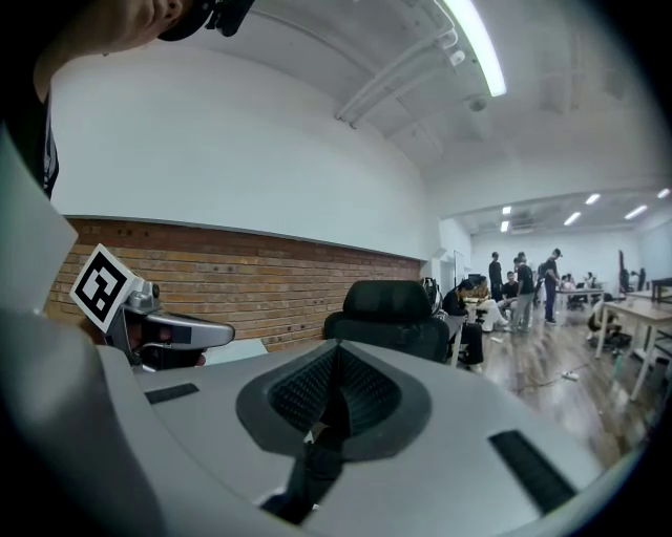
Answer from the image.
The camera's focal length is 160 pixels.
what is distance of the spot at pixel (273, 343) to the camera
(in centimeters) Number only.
96

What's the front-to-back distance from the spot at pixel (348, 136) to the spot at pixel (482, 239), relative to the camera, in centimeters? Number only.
299

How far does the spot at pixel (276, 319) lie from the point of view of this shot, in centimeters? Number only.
98

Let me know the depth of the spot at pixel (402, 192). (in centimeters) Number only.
183

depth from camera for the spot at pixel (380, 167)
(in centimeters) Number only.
158

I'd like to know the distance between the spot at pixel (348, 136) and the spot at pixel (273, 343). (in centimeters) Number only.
191

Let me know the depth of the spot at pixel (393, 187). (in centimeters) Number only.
170

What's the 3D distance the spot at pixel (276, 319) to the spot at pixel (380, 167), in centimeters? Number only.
182

